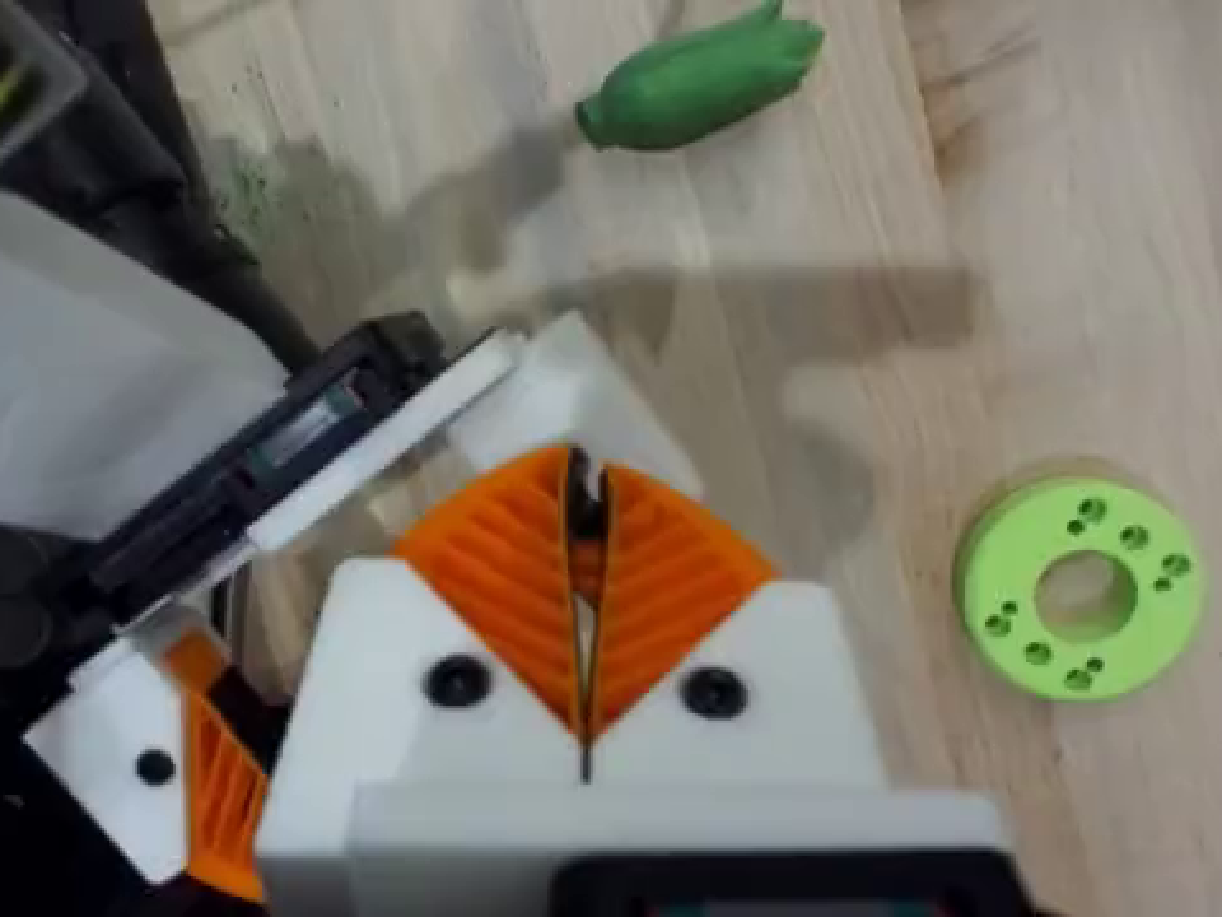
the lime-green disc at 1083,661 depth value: 364 millimeters
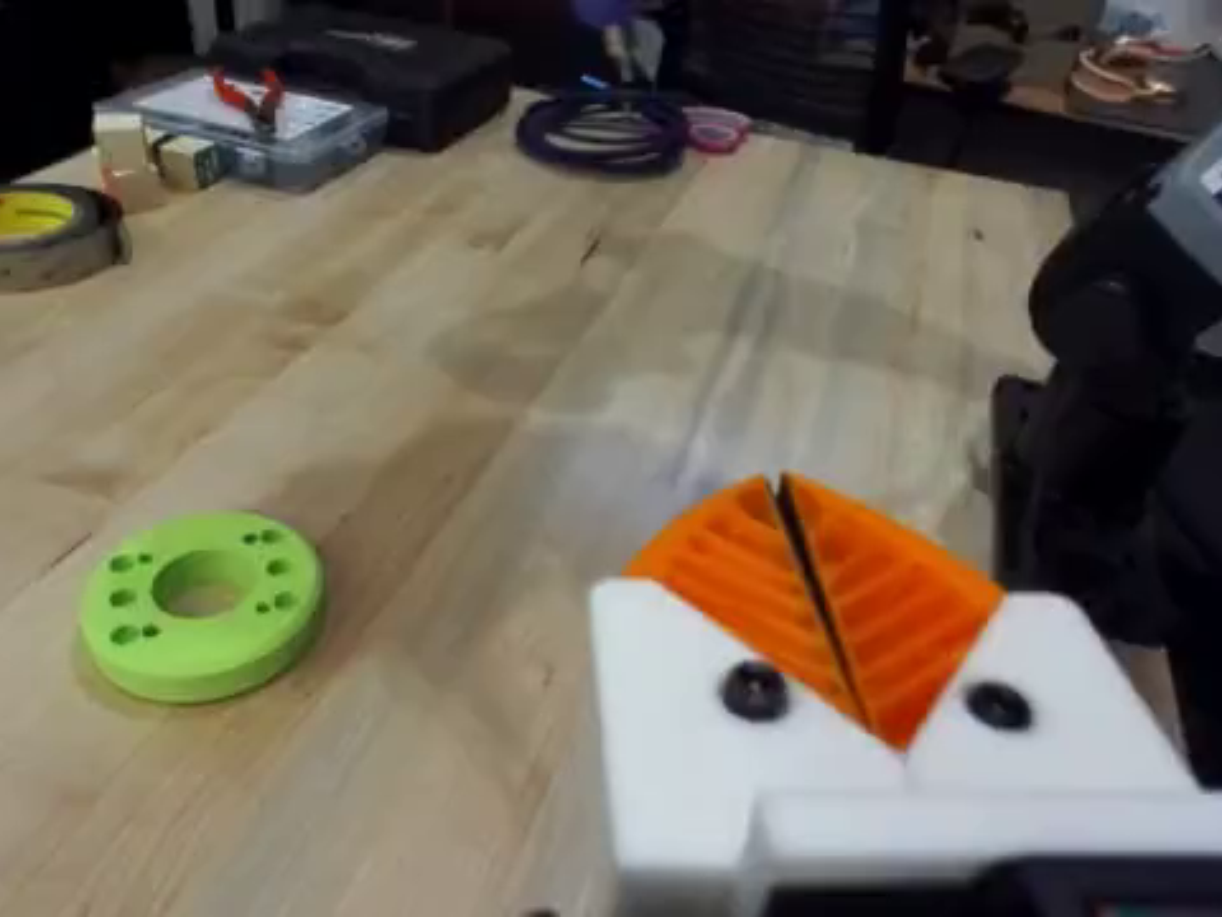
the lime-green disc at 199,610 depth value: 368 millimeters
